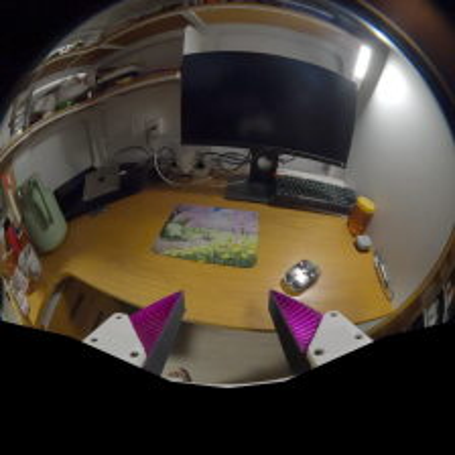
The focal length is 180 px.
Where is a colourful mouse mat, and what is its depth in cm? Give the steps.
Position in the image: (210, 234)
Edges: (163, 229), (256, 240)
Size in pixels = sqrt((256 - 163)**2 + (240 - 229)**2) = 94 px
True size ~ 26.0 cm
Distance from the camera = focal length * true size / size in pixels = 180 * 26.0 / 94 = 49.8 cm
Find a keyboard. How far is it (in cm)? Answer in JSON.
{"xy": [305, 196], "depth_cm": 56.2}
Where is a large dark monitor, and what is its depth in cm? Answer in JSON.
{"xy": [267, 106], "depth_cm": 41.7}
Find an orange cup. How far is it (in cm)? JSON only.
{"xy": [362, 212], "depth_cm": 44.9}
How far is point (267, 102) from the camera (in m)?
0.41
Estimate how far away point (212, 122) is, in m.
0.47
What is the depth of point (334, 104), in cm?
36.1
